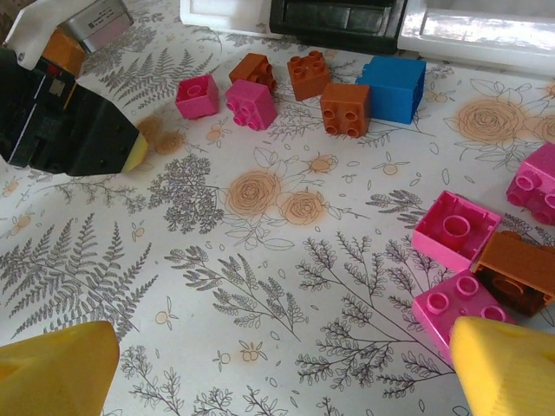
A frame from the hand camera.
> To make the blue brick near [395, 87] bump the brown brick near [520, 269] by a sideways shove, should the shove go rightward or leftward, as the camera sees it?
rightward
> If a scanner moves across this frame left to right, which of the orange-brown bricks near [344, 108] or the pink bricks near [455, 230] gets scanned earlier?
the orange-brown bricks
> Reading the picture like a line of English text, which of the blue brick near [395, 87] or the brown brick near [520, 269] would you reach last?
the brown brick
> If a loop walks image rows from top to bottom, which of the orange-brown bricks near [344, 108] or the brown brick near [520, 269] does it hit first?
the orange-brown bricks
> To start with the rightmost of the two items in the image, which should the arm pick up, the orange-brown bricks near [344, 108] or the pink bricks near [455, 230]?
the pink bricks
